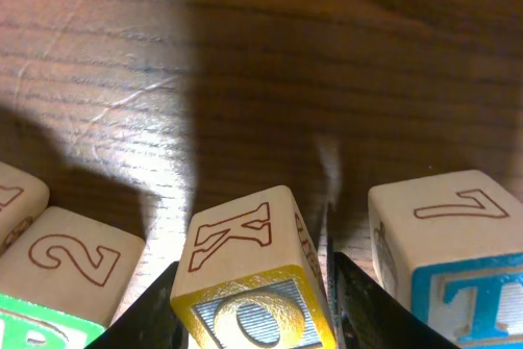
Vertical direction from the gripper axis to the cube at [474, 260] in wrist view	up
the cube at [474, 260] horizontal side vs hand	right
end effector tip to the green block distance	6 centimeters
